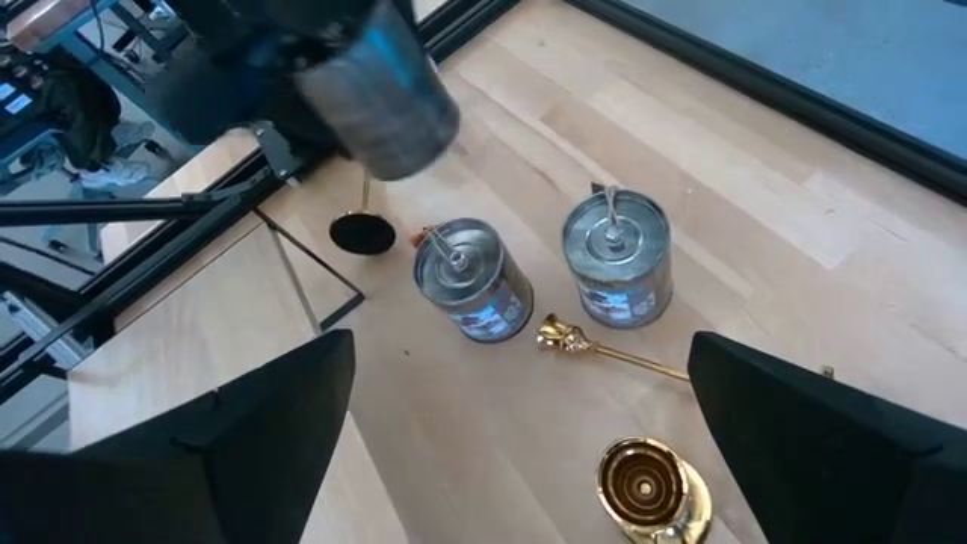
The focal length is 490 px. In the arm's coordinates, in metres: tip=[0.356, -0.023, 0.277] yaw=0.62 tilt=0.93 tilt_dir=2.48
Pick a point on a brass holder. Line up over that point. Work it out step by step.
Brass holder: pixel (667, 513)
Spot straight below the gripper: (638, 483)
Gap right in the picture ≈ 0.015 m
Gap up in the picture ≈ -0.018 m
Picture right, in the arm's axes = (cos(yaw), sin(yaw)) = (cos(0.62), sin(0.62)) = (0.814, 0.581)
Picture up, in the arm's axes = (-sin(yaw), cos(yaw)) = (-0.581, 0.814)
Move = gap right * picture right + gap up * picture up = 0.015 * (0.814, 0.581) + (-0.018) * (-0.581, 0.814) = (0.023, -0.006) m
Target = tip + move = (0.356, -0.023) + (0.023, -0.006) = (0.379, -0.029) m
Length of the move = sqrt(0.023^2 + (-0.006)^2) = 0.024 m
Already lined up (within 0.02 m)? 0.024 >= 0.02, so no
